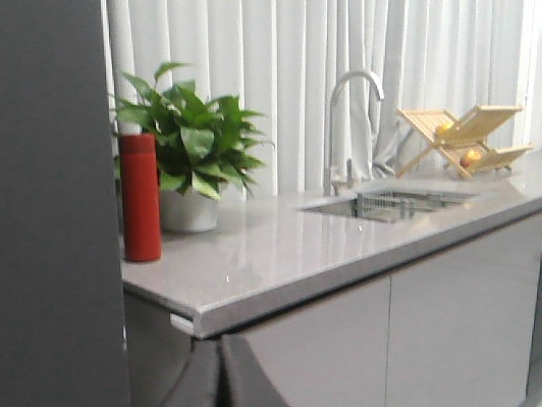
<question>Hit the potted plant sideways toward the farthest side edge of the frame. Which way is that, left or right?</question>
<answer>right</answer>
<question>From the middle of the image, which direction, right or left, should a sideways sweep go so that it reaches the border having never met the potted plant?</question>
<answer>right</answer>
